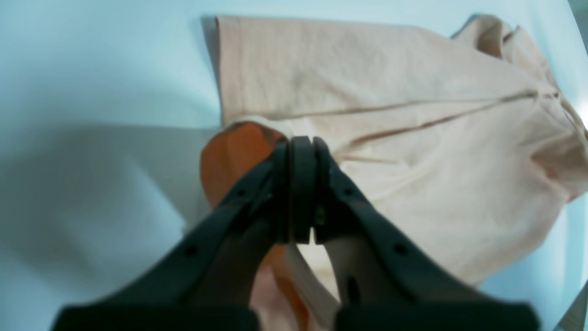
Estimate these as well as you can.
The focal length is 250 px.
Q: What's the as-the-crow-flies distance from the surface at (166,247) to the surface at (520,54)?
A) 0.75 metres
B) 0.47 metres
C) 0.30 metres
A: B
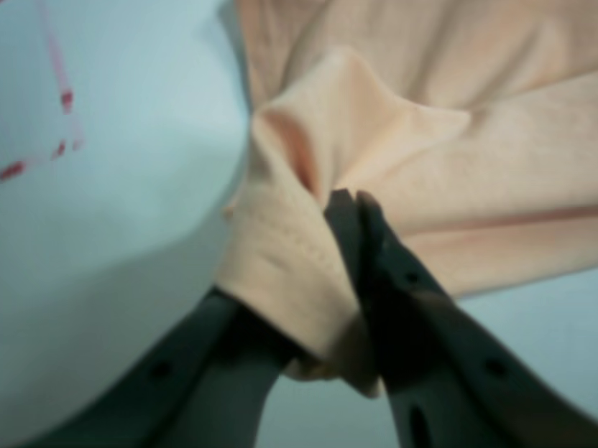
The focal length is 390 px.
Q: What's the as-the-crow-flies distance from the surface at (37,372) to the surface at (270,414)?
A) 0.10 metres
B) 0.06 metres
C) 0.17 metres
D) 0.03 metres
A: C
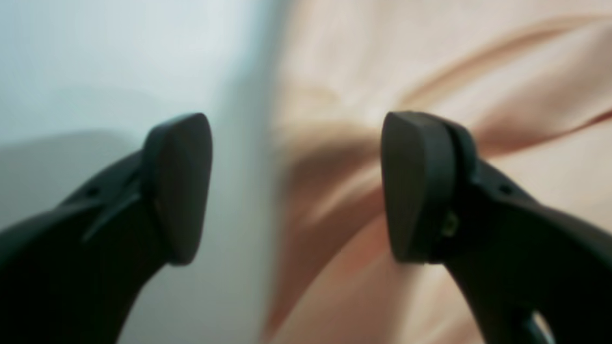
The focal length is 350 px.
Q: What's the as-the-crow-flies distance from the surface at (320,67) to the surface at (285,294)?
A) 0.10 metres
B) 0.22 metres
C) 1.00 metres
D) 0.47 metres
A: A
